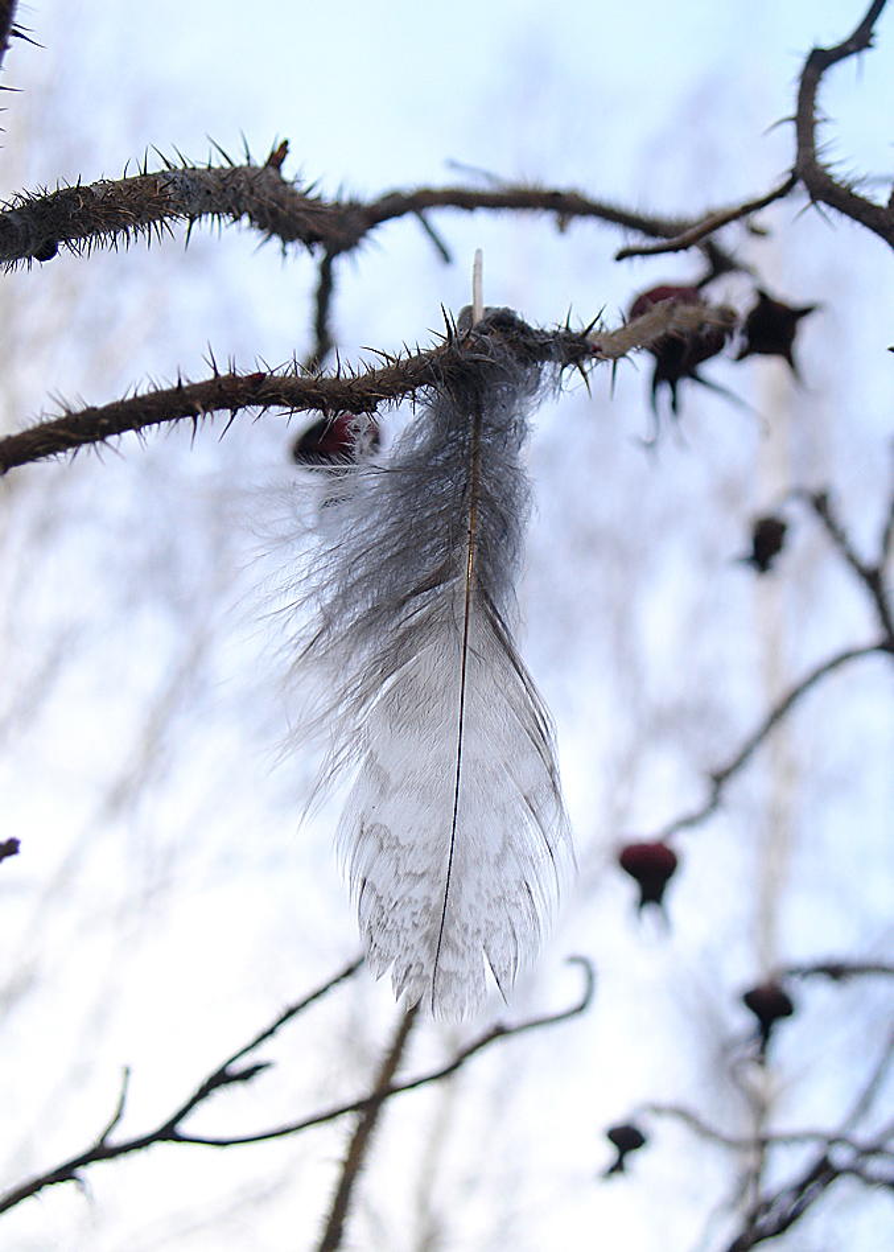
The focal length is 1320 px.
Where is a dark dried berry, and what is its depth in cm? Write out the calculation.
Pixel: (678, 345)
Edge pixels: (671, 284), (676, 415)
Size in the image = sqrt((676 - 671)**2 + (415 - 284)**2) = 131 px
Actual size ~ 2.1 cm
Depth = focal length * actual size / size in the image = 1320 * 2.1 / 131 = 21.2 cm
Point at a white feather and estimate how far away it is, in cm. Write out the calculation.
Pixel: (440, 686)
Edge pixels: (450, 1018), (487, 311)
Size in the image = sqrt((487 - 450)**2 + (1018 - 311)**2) = 708 px
Actual size ~ 10.3 cm
Depth = focal length * actual size / size in the image = 1320 * 10.3 / 708 = 19.2 cm
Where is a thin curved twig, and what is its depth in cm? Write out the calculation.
Pixel: (763, 733)
Edge pixels: (660, 839), (885, 638)
Size in the image = sqrt((885 - 660)**2 + (839 - 638)**2) = 302 px
Actual size ~ 6.1 cm
Depth = focal length * actual size / size in the image = 1320 * 6.1 / 302 = 26.7 cm
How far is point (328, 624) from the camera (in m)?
0.20
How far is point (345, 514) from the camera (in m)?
0.20
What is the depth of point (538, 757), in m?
0.20
